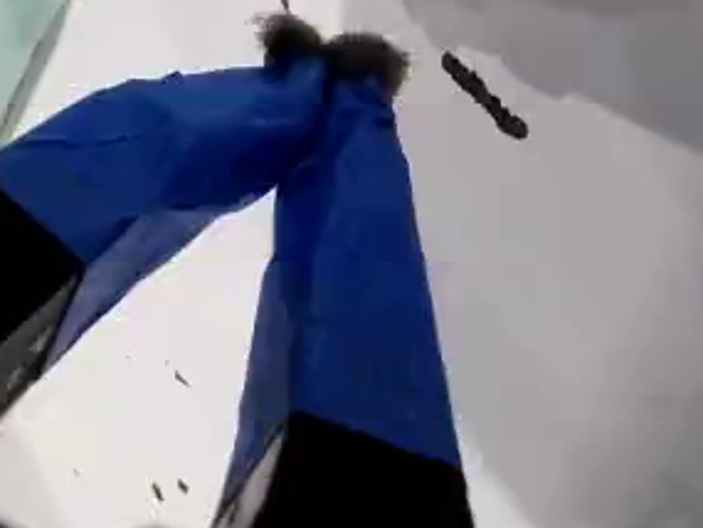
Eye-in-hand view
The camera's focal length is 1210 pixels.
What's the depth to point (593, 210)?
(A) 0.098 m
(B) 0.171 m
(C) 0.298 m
(B)
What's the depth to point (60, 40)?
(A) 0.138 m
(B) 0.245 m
(B)
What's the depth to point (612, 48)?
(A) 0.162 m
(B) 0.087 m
(A)
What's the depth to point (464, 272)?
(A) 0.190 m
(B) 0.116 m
(A)
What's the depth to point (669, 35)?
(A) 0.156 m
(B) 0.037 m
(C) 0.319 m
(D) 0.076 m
(A)
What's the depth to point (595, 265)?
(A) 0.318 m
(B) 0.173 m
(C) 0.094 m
(B)
